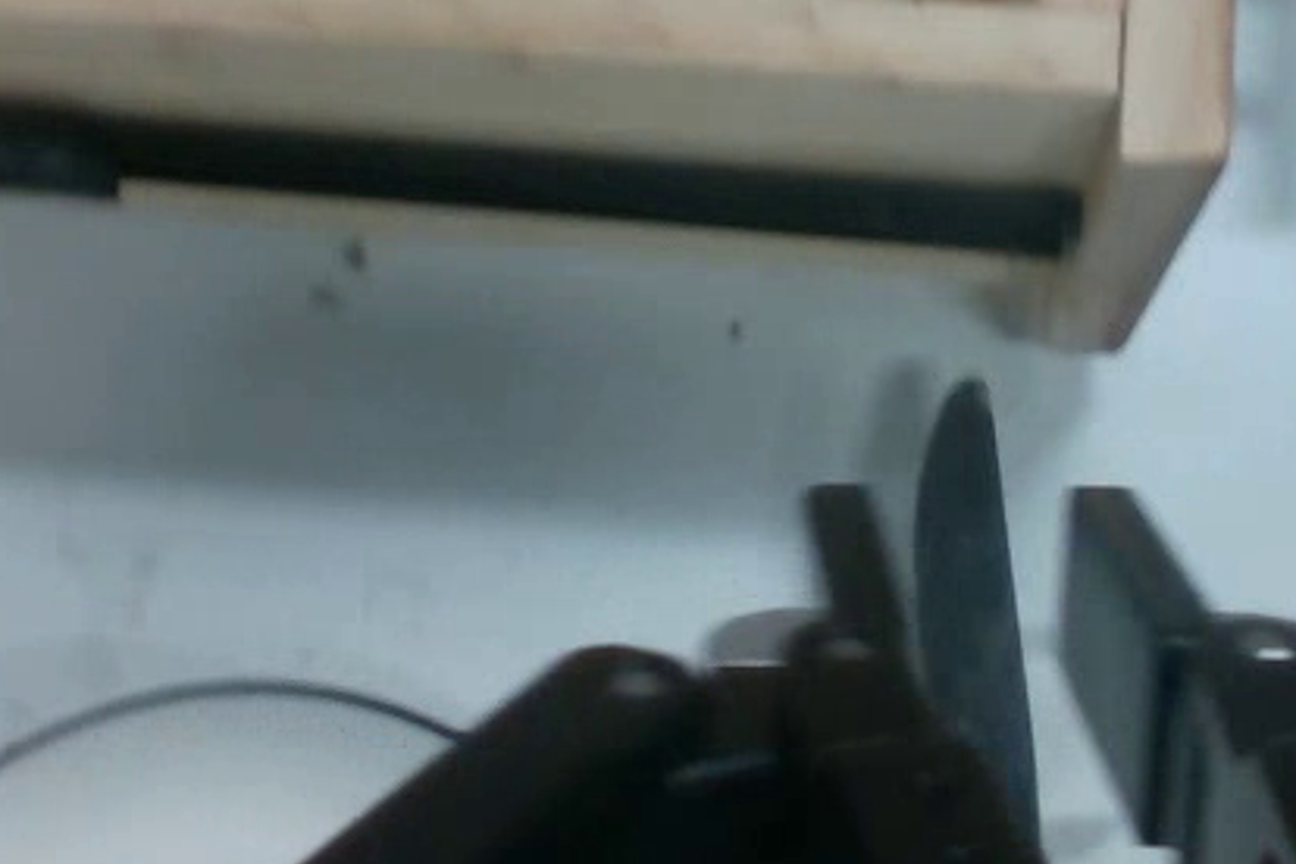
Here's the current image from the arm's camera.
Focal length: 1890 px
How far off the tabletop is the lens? The camera is at 0.37 m.
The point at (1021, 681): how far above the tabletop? It's 0.02 m up.
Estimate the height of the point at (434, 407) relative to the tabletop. Its height is 0.00 m.
